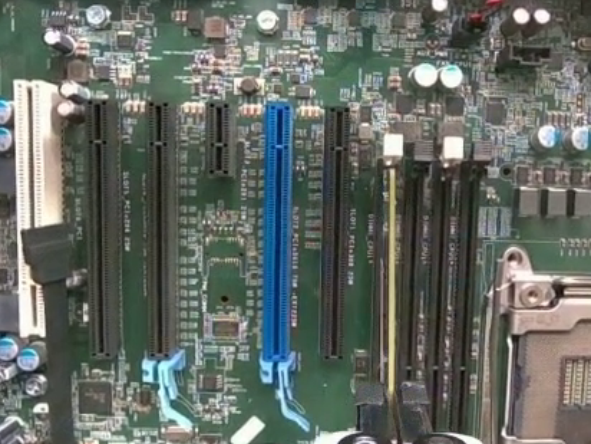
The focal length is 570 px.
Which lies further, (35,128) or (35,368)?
(35,368)

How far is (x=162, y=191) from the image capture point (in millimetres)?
198

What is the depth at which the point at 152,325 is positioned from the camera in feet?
0.67

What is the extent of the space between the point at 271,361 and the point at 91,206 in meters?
0.08

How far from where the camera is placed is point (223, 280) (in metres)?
0.21

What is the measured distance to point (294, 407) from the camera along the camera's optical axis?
0.697ft

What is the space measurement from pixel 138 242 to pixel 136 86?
0.06m

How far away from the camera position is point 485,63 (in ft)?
0.66

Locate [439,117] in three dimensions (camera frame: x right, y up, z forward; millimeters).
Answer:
(52, 38, 202)

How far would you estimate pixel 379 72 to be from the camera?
202mm

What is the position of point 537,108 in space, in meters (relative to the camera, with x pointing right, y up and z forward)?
(0.089, 0.042, 0.200)

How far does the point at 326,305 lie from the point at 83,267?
0.09 metres

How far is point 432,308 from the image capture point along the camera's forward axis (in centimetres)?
20.5

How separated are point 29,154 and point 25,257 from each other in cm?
3.5

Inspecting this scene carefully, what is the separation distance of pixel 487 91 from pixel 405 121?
0.03 m

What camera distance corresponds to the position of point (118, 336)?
21.0 cm

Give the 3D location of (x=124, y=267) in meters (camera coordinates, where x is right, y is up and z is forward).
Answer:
(-0.061, -0.017, 0.211)

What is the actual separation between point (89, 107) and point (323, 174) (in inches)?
3.22

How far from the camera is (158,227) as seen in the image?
7.94 inches
